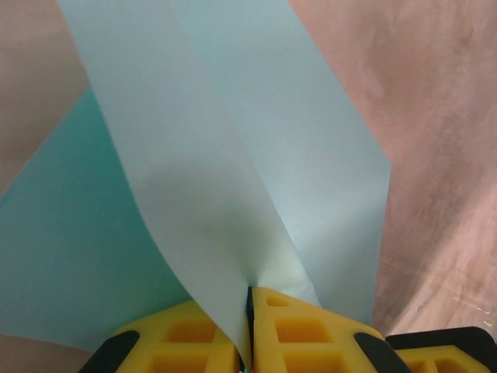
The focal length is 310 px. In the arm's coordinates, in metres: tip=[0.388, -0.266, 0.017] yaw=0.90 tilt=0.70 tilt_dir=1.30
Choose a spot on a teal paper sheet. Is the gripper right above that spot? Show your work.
Teal paper sheet: pixel (83, 268)
Where the gripper would land: (244, 299)
Error right in the picture ≈ -0.043 m
Error up in the picture ≈ 0.023 m
Picture right, in the arm's axes = (cos(yaw), sin(yaw)) = (cos(0.90), sin(0.90)) = (0.622, 0.783)
Picture up, in the arm's axes = (-sin(yaw), cos(yaw)) = (-0.783, 0.622)
Move = error right · picture right + error up · picture up = -0.043 · (0.622, 0.783) + 0.023 · (-0.783, 0.622) = (-0.045, -0.019) m
Target = tip + move = (0.388, -0.266) + (-0.045, -0.019) = (0.343, -0.285) m
Length of the move = √((-0.045)² + (-0.019)²) = 0.049 m
Lined up (within 0.02 m)? 0.049 ≥ 0.02, so no
